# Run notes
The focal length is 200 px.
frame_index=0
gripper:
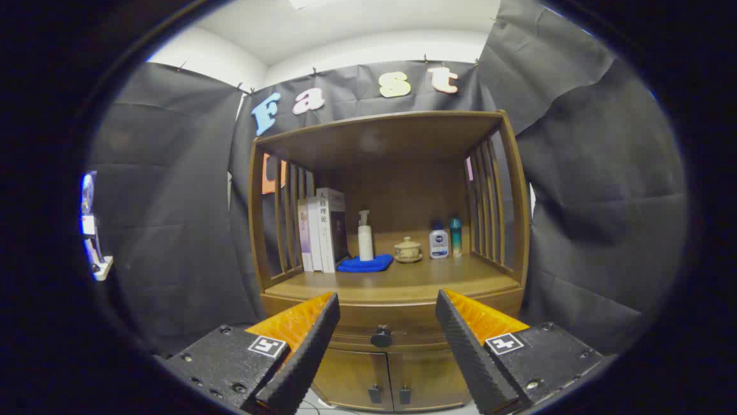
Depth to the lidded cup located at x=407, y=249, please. 22.7 inches
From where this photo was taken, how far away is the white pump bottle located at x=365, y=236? 25.0 inches
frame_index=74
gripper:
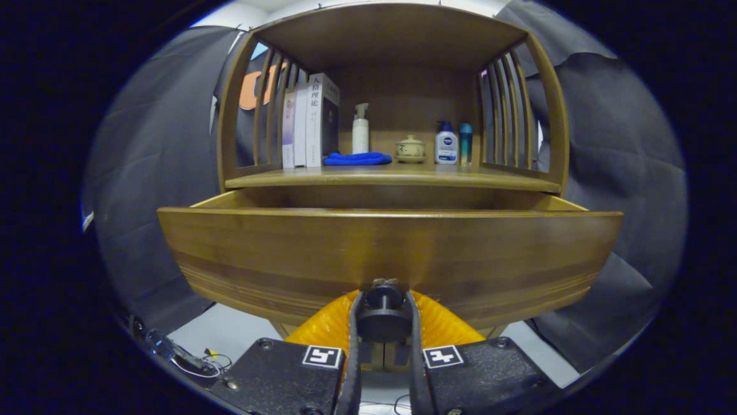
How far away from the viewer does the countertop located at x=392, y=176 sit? 9.4 inches
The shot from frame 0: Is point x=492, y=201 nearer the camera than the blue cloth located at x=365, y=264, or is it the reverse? Point x=492, y=201
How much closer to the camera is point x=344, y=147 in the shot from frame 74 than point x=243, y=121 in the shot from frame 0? 25.3 inches
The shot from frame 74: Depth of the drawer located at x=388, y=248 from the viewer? 5.0 inches
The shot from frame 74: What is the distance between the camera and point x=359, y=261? 5.2 inches
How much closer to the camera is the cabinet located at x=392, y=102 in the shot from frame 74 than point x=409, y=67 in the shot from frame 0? 23.1 inches
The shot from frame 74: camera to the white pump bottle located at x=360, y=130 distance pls 19.9 inches
